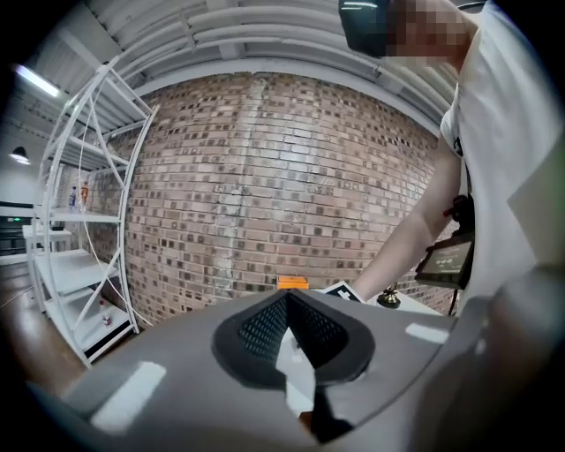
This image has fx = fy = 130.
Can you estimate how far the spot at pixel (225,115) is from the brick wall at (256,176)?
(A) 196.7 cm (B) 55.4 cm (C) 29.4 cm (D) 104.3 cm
(B) 55.4 cm
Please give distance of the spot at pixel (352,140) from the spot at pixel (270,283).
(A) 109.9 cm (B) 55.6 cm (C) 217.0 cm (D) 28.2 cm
(A) 109.9 cm
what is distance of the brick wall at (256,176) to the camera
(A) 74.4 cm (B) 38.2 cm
(A) 74.4 cm
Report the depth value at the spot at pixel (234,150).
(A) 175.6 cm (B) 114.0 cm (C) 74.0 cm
(C) 74.0 cm
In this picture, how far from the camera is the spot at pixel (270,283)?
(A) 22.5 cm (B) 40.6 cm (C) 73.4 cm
(C) 73.4 cm
